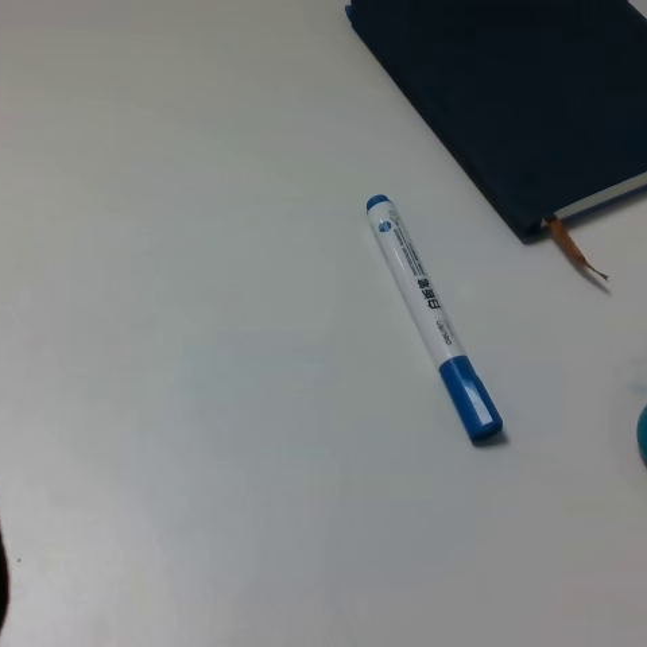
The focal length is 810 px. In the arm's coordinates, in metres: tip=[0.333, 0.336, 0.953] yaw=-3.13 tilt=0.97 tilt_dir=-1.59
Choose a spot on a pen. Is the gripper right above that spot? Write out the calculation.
Pen: pixel (432, 317)
Where the gripper would land: below the image
Gap right in the image: about 0.066 m
Gap up in the image: about 0.174 m
Image right, in the arm's axes = (cos(yaw), sin(yaw)) = (cos(-3.13), sin(-3.13)) = (-1.000, -0.012)
Image up, in the arm's axes = (-sin(yaw), cos(yaw)) = (0.012, -1.000)
Move = gap right * image right + gap up * image up = 0.066 * (-1.000, -0.012) + 0.174 * (0.012, -1.000) = (-0.064, -0.175) m
Target = tip + move = (0.333, 0.336) + (-0.064, -0.175) = (0.269, 0.161) m
Length of the move = sqrt((-0.064)^2 + (-0.175)^2) = 0.186 m
Lined up (within 0.02 m)? 0.186 >= 0.02, so no
